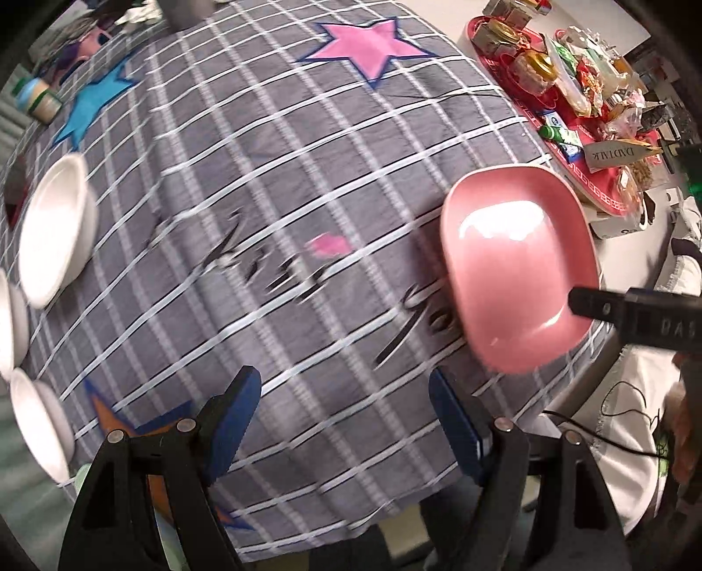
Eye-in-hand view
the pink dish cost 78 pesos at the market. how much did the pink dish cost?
78 pesos
Estimate how far from the lens point (277, 398) is. Answer in a sentence.
In this image, the depth of point (277, 398) is roughly 0.218 m.
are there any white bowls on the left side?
yes, there are
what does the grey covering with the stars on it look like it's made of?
it looks like it's made of fabric.
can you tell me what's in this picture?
a gripper's jaws are over a grey checked cloth with colourful stars, with a pink dish, some white bowls and a red tray full of jars and packets around the edges.
